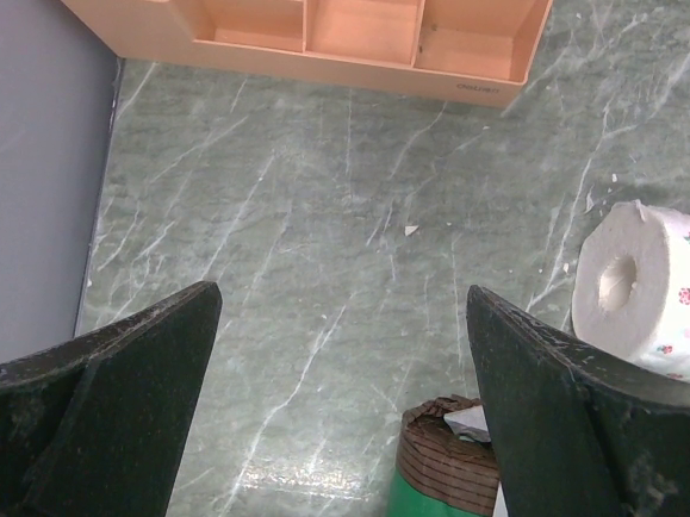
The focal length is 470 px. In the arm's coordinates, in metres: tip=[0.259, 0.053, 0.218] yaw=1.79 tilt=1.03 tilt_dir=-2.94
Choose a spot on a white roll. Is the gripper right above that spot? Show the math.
White roll: at (659, 278)
Spot straight below the gripper: (361, 306)
Offset right in the picture ≈ 0.167 m
Offset up in the picture ≈ 0.014 m
Picture right, in the arm's axes = (cos(yaw), sin(yaw)) = (cos(1.79), sin(1.79)) = (-0.217, 0.976)
Picture up, in the arm's axes = (-sin(yaw), cos(yaw)) = (-0.976, -0.217)
Move = offset right × picture right + offset up × picture up = 0.167 × (-0.217, 0.976) + 0.014 × (-0.976, -0.217) = (-0.050, 0.160) m
New position = tip + move = (0.259, 0.053) + (-0.050, 0.160) = (0.209, 0.213) m
Distance to move = √((-0.050)² + 0.160²) = 0.168 m
Lined up (within 0.02 m)? 0.168 ≥ 0.02, so no
